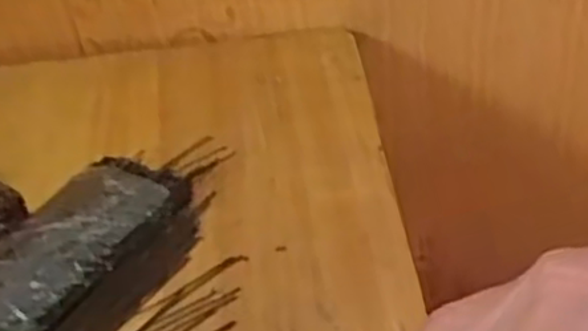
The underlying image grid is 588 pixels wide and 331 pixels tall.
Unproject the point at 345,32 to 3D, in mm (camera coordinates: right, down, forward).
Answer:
(27, -69, 447)

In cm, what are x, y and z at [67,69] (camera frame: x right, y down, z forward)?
(-11.2, -4.7, 44.2)

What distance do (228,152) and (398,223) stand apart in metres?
0.081

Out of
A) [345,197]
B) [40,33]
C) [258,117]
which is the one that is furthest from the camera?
[40,33]

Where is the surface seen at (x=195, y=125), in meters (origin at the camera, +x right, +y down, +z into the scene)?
(-0.044, -0.018, 0.399)

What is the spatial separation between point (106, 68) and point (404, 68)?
6.11 inches

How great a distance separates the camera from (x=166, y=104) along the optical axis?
0.416m

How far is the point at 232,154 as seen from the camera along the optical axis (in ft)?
1.186

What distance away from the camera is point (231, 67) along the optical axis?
0.432 metres

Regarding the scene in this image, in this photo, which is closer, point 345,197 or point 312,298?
point 312,298

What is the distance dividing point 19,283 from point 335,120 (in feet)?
0.508

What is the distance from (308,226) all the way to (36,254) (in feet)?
0.318

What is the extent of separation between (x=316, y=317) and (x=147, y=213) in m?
0.078

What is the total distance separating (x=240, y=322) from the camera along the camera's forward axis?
0.960 ft

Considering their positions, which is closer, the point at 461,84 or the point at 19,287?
the point at 19,287

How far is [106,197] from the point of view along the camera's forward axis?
32.5 centimetres

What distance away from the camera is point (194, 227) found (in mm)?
332

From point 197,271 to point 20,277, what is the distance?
0.193 ft

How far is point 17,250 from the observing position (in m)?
0.303

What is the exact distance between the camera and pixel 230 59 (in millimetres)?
439

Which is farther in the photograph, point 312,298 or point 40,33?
point 40,33

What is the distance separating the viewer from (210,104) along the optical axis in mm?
405

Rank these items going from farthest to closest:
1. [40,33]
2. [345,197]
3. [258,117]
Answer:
1. [40,33]
2. [258,117]
3. [345,197]
